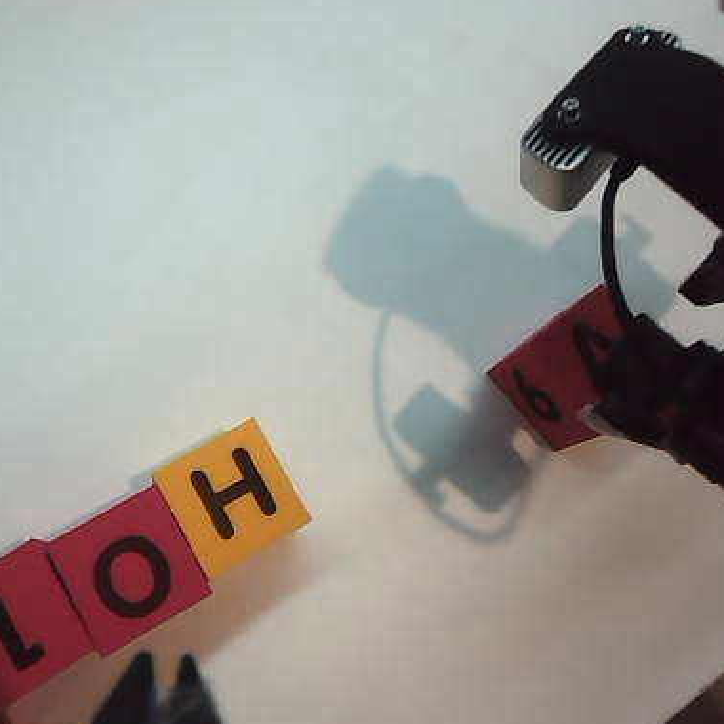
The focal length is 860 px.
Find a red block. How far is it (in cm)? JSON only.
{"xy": [126, 564], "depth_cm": 35.2}
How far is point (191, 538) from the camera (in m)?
0.358
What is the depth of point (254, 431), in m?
0.371
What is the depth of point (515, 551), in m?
0.412
